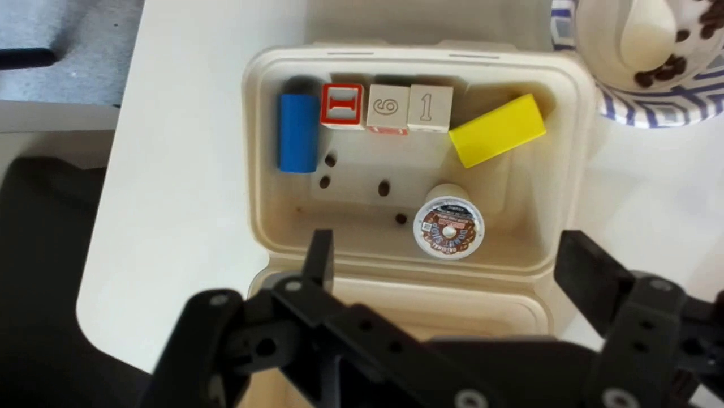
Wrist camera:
Q1. Suppose the picture is spun 180°: on which side of the yellow block located at (509, 126) does the blue cylinder located at (297, 105) land, left or right?
A1. Right.

Q2. Which direction, left or right in the image, do you nudge the blue cylinder located at (297, 105) to move it nearer the yellow block located at (509, 126)?
A2. Right.

